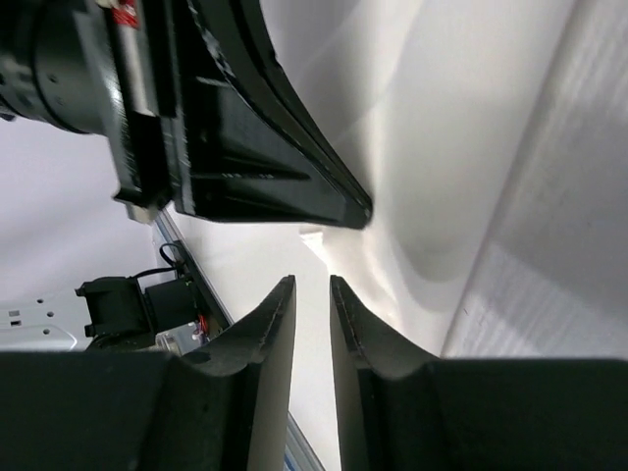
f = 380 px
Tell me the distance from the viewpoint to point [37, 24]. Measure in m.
0.145 m
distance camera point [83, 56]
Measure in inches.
5.7 in
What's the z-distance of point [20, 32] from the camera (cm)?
14.6 cm
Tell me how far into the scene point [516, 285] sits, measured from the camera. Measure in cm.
13.4 cm
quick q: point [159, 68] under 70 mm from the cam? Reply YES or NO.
NO
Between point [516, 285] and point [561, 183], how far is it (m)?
0.039 m
